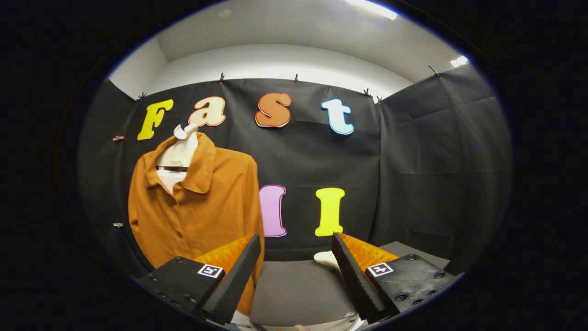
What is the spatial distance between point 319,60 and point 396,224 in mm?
1671

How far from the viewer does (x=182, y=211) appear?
0.872 ft

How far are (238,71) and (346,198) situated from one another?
1.297m

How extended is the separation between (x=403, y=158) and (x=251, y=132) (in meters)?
0.934

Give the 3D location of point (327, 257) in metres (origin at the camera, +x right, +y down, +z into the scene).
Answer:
(0.091, 0.292, 0.374)

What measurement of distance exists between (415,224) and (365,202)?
1.275ft

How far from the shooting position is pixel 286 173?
2.587 ft

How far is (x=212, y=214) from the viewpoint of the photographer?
0.282 metres

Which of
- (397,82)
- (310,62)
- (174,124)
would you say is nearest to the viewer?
(174,124)

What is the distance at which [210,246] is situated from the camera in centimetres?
26.0

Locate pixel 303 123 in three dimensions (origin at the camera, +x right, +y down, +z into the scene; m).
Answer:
(0.035, -0.318, 0.819)

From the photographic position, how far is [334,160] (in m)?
0.850

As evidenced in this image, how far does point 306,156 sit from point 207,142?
1.879 feet

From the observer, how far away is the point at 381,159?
916 millimetres

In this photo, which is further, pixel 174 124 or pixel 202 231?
pixel 174 124

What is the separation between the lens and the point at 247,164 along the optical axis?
1.095 feet

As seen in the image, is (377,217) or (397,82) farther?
(397,82)

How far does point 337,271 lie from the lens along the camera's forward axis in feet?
1.093

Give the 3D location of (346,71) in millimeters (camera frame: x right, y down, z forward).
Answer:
(462, -1074, 1050)

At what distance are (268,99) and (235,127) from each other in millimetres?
274

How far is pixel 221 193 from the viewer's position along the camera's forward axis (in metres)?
0.296

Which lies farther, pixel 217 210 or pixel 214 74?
pixel 214 74

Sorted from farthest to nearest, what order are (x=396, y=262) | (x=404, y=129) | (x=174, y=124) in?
1. (x=404, y=129)
2. (x=174, y=124)
3. (x=396, y=262)
